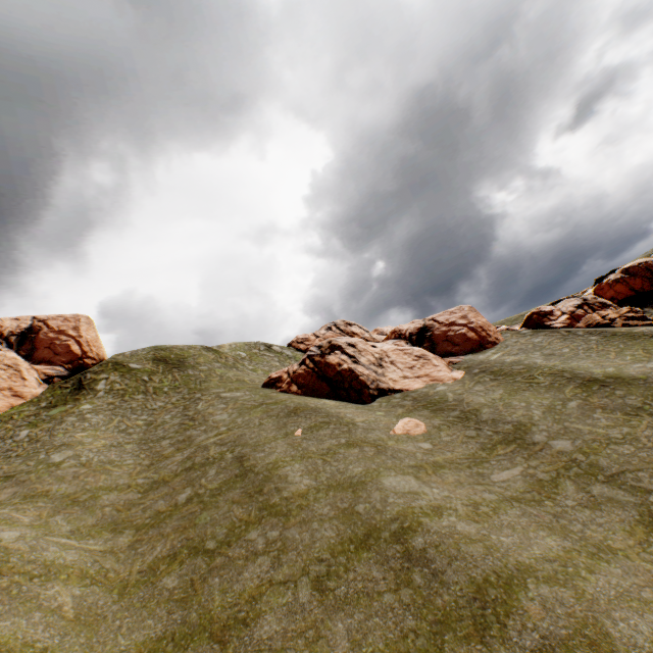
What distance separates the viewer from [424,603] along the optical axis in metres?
9.37

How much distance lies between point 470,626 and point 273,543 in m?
6.87

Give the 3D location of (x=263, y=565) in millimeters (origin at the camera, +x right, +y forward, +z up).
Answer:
(-2215, 11523, -8445)

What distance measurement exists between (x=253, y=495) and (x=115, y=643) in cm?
635

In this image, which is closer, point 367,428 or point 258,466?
point 258,466

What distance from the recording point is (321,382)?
29.9 metres

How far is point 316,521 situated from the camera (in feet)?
42.4

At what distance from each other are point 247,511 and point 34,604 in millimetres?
7002

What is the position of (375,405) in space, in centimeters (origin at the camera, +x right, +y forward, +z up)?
(397, 2622, -635)

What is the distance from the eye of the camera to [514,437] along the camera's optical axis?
1766 centimetres

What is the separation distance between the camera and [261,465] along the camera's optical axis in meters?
17.3

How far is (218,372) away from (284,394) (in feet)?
39.5

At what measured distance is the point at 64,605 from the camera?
1053 cm

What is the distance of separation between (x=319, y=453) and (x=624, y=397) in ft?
56.9

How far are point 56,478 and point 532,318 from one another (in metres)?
45.6

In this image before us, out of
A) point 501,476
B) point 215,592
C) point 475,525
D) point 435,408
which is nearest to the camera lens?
point 215,592

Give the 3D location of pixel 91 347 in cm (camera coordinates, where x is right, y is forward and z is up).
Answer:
(-2992, 4153, -266)

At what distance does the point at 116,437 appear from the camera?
81.8 ft

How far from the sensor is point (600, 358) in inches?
933

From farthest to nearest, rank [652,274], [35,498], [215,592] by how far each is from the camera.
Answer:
1. [652,274]
2. [35,498]
3. [215,592]

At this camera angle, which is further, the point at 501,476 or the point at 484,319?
the point at 484,319

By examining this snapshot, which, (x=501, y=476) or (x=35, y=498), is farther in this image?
(x=35, y=498)

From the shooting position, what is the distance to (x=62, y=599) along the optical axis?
35.2 feet
